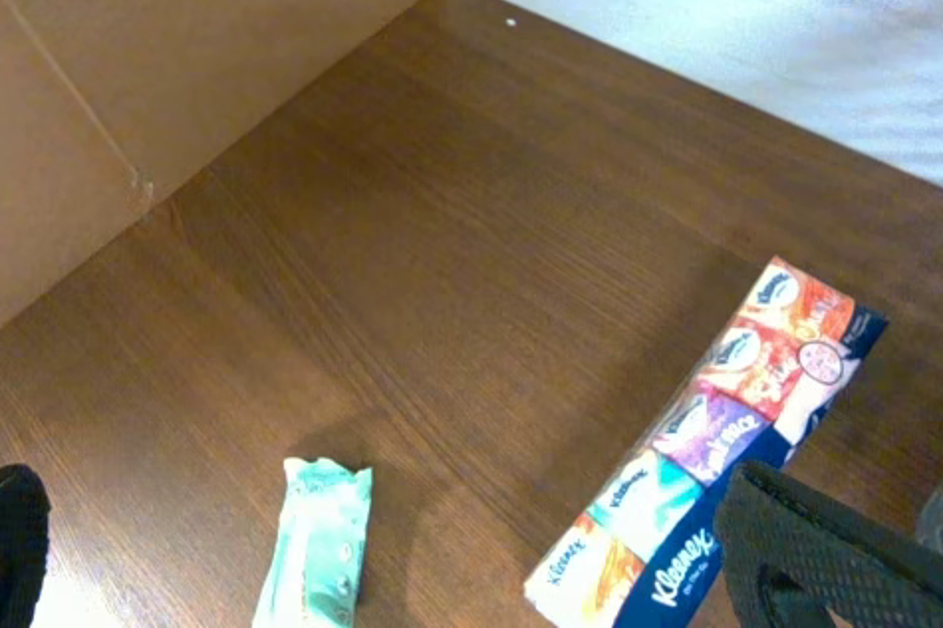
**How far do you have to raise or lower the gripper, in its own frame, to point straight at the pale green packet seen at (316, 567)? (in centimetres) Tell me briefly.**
Move the gripper 25.3 centimetres down.

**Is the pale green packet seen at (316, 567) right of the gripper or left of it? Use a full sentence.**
The pale green packet seen at (316, 567) lies to the gripper's left.

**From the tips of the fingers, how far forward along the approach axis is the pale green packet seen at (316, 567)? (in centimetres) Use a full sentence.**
Projected onto the approach axis, the distance from the fingertips to the pale green packet seen at (316, 567) comes to 19.5 centimetres.

